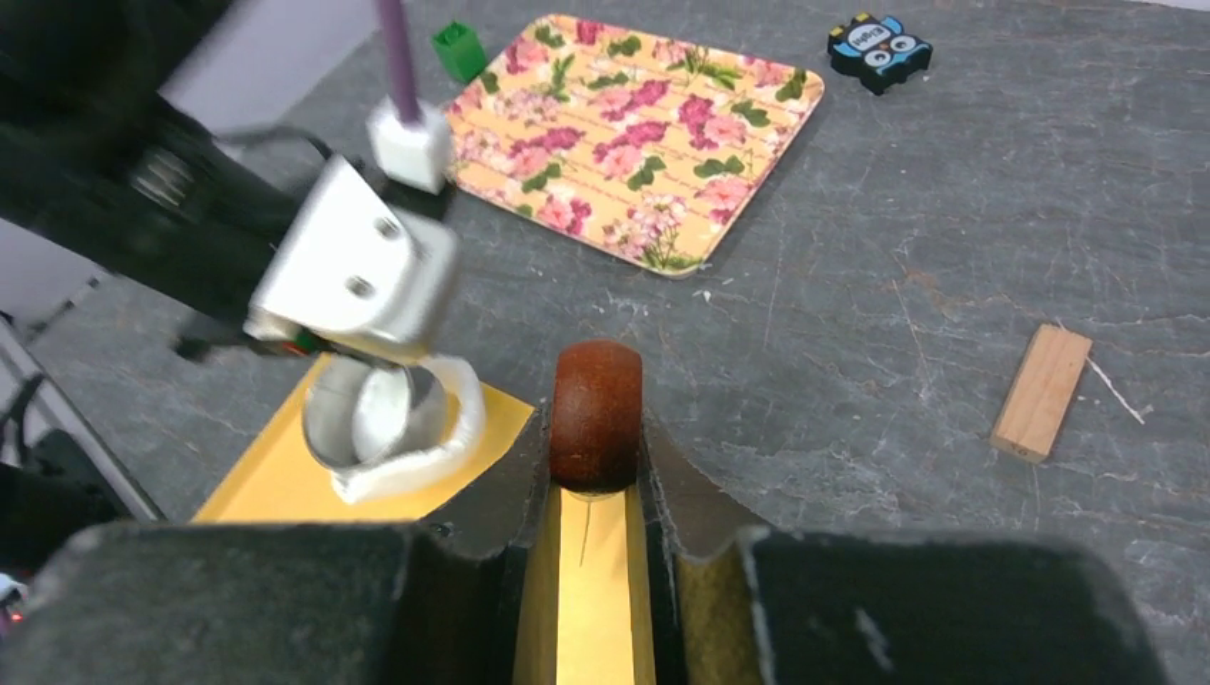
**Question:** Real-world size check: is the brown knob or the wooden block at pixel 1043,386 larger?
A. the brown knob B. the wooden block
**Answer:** B. the wooden block

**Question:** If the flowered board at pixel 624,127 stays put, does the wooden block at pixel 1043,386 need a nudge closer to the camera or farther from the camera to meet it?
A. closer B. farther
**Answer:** B. farther

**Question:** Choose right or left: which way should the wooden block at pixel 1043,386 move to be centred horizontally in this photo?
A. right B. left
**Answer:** B. left

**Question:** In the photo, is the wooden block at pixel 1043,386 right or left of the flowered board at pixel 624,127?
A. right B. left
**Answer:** A. right

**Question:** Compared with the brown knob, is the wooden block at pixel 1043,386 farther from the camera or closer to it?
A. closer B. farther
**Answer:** B. farther

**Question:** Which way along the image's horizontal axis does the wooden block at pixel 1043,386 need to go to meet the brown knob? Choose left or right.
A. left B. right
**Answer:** A. left

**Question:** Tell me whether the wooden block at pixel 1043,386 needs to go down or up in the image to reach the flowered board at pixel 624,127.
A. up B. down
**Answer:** A. up

